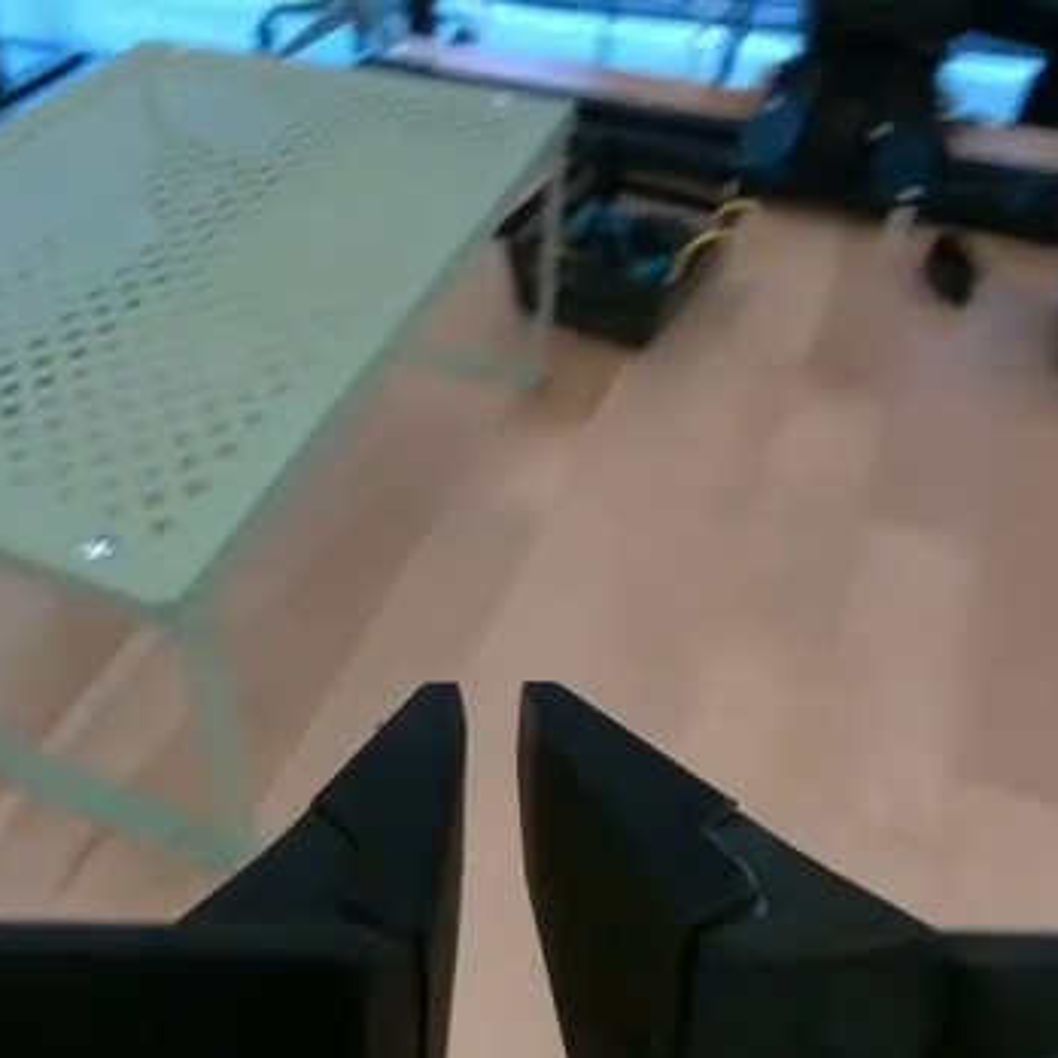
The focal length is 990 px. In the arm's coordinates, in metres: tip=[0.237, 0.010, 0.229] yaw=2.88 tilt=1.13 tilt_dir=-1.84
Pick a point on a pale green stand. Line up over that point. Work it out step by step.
Pale green stand: at (95, 305)
Going straight down, the gripper lands: below the picture
Offset right in the picture ≈ -0.113 m
Offset up in the picture ≈ 0.235 m
Picture right, in the arm's axes = (cos(yaw), sin(yaw)) = (cos(2.88), sin(2.88)) = (-0.966, 0.259)
Picture up, in the arm's axes = (-sin(yaw), cos(yaw)) = (-0.259, -0.966)
Move = offset right * picture right + offset up * picture up = -0.113 * (-0.966, 0.259) + 0.235 * (-0.259, -0.966) = (0.048, -0.256) m
Goal = tip + move = (0.237, 0.010) + (0.048, -0.256) = (0.285, -0.246) m
Distance to move = sqrt(0.048^2 + (-0.256)^2) = 0.260 m
Lined up already (within 0.02 m)? 0.260 >= 0.02, so no
